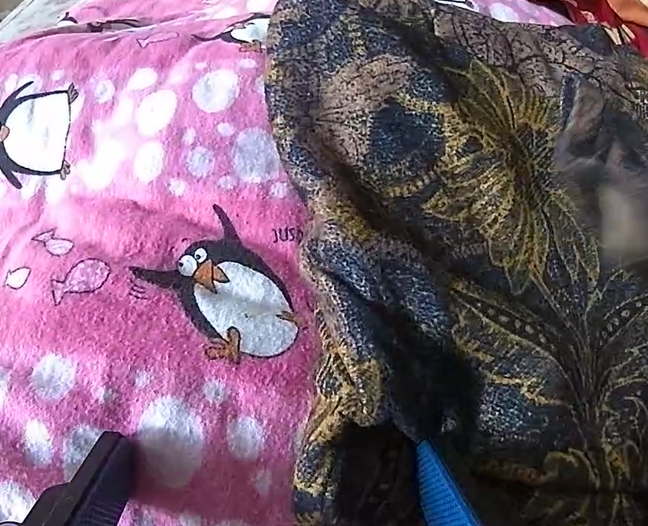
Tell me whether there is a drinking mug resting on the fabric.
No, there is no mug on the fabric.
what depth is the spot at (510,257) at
141mm
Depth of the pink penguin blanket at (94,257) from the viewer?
140mm
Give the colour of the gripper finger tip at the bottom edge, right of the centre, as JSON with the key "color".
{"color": "blue"}
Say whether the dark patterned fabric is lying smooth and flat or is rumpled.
Rumpled
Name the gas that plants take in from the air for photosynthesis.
Carbon dioxide
